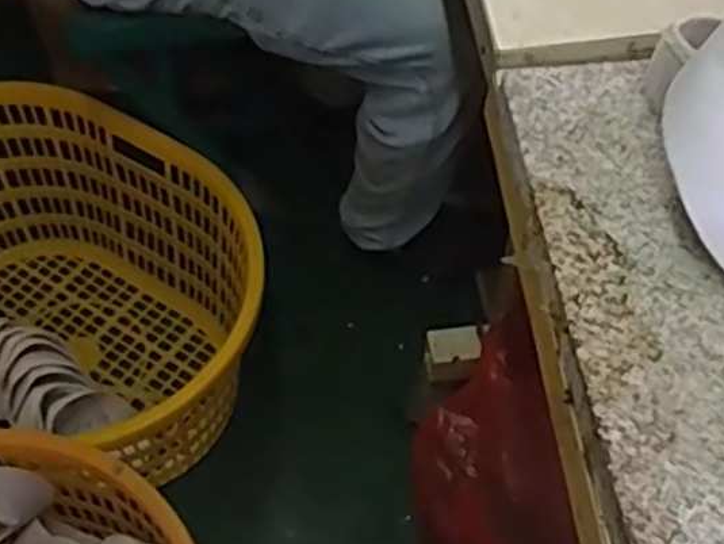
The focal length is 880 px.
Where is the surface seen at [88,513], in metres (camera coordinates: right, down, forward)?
(-0.323, 0.285, 1.003)

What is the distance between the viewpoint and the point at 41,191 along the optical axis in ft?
4.461

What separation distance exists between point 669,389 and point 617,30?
27.6cm

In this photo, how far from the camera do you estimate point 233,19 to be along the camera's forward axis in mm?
959

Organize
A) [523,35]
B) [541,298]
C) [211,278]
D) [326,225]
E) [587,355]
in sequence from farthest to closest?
[326,225] > [211,278] > [523,35] > [541,298] > [587,355]

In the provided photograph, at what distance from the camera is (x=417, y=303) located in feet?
4.544

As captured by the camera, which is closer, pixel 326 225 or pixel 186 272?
pixel 186 272

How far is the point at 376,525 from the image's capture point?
3.698 feet

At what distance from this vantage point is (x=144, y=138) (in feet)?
4.017

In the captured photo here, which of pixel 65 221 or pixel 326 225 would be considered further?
pixel 326 225

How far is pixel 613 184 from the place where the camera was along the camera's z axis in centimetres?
50.8

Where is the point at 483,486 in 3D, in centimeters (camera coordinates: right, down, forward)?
(14.3, 25.4, 103.0)

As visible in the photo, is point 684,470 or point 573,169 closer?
point 684,470

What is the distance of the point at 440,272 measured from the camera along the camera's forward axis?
137.0 cm

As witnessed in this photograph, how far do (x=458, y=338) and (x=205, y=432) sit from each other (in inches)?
14.47

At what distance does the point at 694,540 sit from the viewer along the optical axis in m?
0.387

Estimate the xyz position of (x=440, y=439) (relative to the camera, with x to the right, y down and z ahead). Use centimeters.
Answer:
(9.7, 20.9, 108.7)

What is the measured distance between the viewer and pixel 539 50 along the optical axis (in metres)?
0.594

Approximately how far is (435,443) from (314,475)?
18.8 cm

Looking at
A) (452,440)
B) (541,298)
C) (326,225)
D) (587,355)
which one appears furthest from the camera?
(326,225)

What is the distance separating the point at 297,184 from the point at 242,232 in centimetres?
46.8

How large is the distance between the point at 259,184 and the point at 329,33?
2.126ft

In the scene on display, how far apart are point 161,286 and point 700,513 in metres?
1.079
